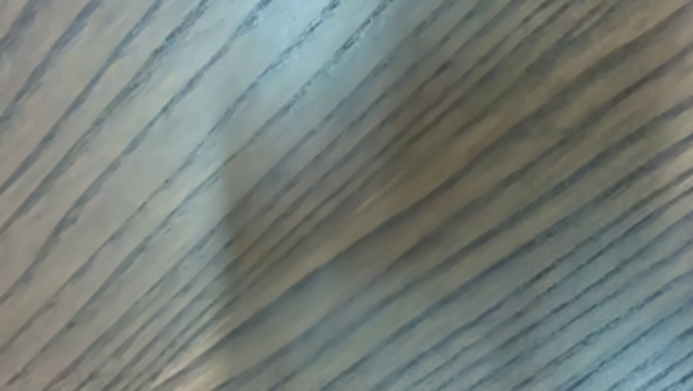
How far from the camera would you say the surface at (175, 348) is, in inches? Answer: 7.6
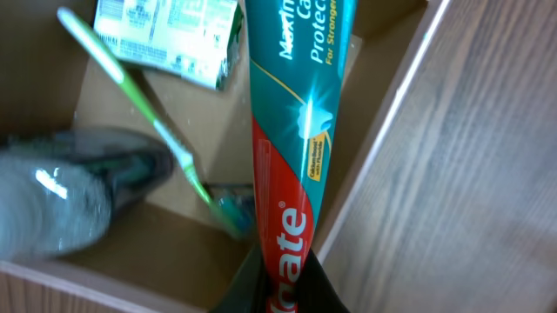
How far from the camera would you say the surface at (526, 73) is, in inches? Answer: 8.5
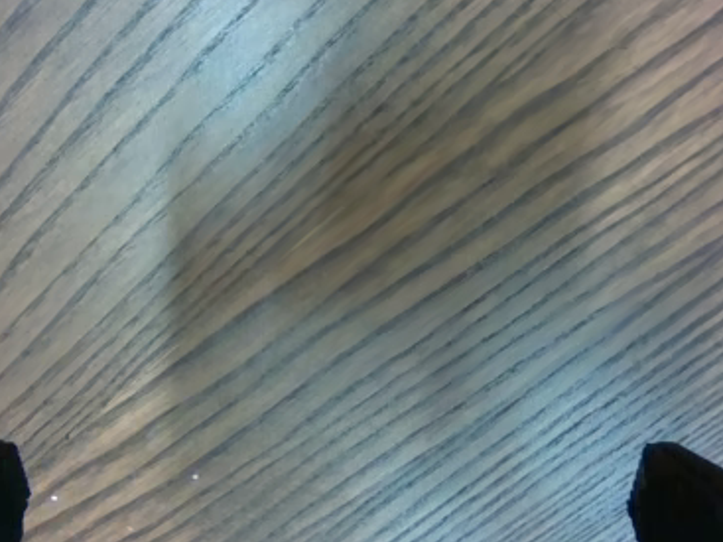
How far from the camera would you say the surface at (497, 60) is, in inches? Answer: 6.5
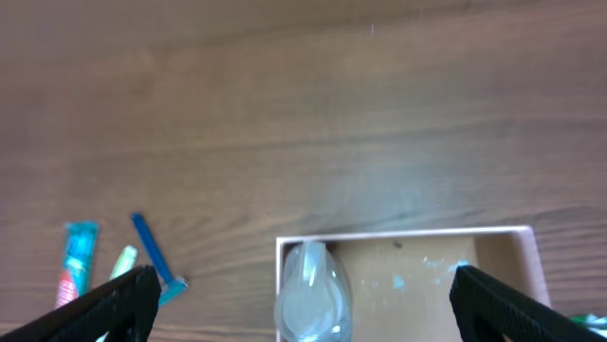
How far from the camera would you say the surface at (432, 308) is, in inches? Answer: 12.0
